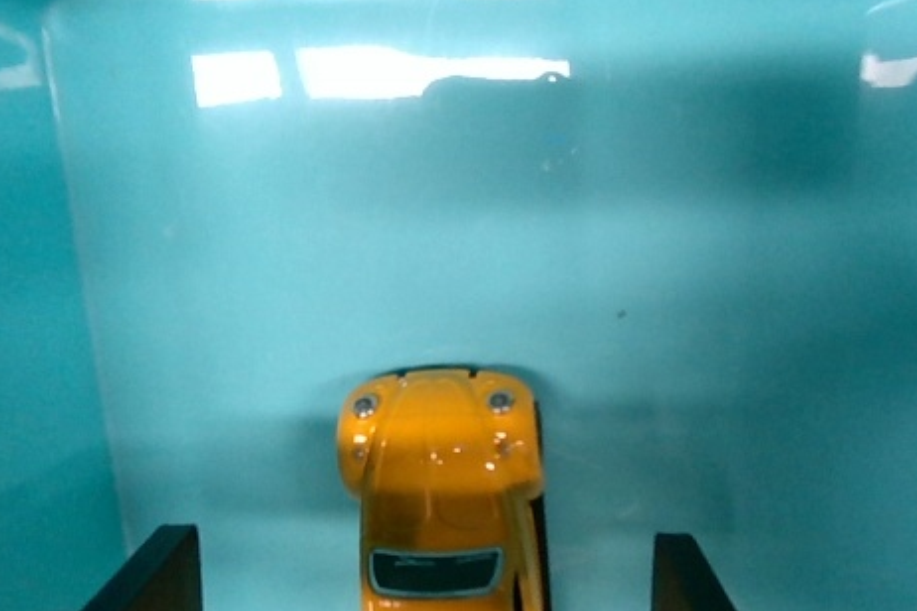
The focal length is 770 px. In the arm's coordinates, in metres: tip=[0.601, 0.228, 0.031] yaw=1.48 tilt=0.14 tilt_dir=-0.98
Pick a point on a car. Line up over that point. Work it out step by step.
Car: at (445, 578)
Going straight down, the gripper lands at: (428, 576)
Gap right in the picture ≈ 0.003 m
Gap up in the picture ≈ -0.001 m
Picture right, in the arm's axes = (cos(yaw), sin(yaw)) = (cos(1.48), sin(1.48)) = (0.091, 0.996)
Picture up, in the arm's axes = (-sin(yaw), cos(yaw)) = (-0.996, 0.091)
Move = gap right × picture right + gap up × picture up = 0.003 × (0.091, 0.996) + (-0.001) × (-0.996, 0.091) = (0.001, 0.003) m
Goal = tip + move = (0.601, 0.228) + (0.001, 0.003) = (0.602, 0.231) m
Distance to move = √(0.001² + 0.003²) = 0.003 m
Lined up already (within 0.02 m)? 0.003 < 0.02, so yes
